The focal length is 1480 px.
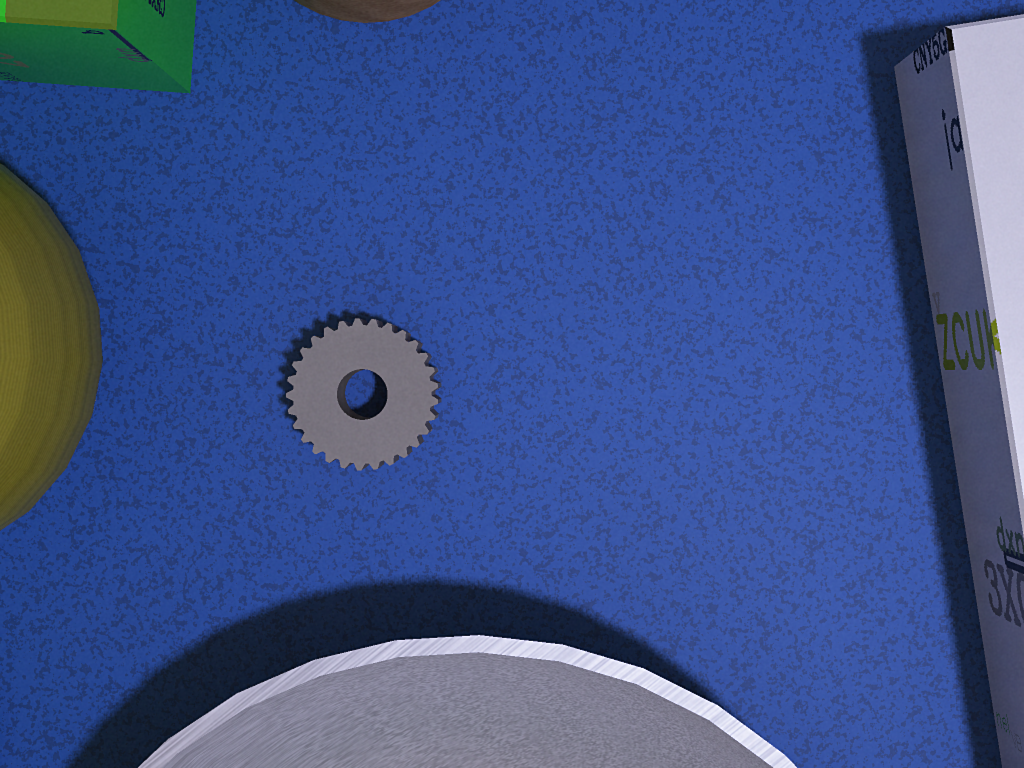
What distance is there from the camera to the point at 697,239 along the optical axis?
301 mm

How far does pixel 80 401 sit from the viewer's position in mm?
261

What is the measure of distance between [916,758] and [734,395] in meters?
0.083

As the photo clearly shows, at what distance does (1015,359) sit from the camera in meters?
0.264

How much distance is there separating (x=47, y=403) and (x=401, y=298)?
0.257 feet

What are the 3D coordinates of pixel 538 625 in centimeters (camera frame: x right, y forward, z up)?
(0.5, 30.2, -4.9)

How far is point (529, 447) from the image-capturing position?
301mm

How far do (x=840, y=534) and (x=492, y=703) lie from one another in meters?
0.079

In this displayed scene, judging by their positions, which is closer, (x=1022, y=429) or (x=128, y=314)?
(x=1022, y=429)

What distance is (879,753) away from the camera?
30.2 centimetres

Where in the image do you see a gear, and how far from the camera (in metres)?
[333, 409], 0.287 metres

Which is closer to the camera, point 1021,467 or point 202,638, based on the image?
point 1021,467

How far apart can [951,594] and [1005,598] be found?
21 mm

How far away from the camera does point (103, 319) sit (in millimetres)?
301

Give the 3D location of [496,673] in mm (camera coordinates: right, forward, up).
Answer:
(-3, 272, -53)

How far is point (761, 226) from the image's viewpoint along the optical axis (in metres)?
0.301

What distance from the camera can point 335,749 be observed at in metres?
0.286
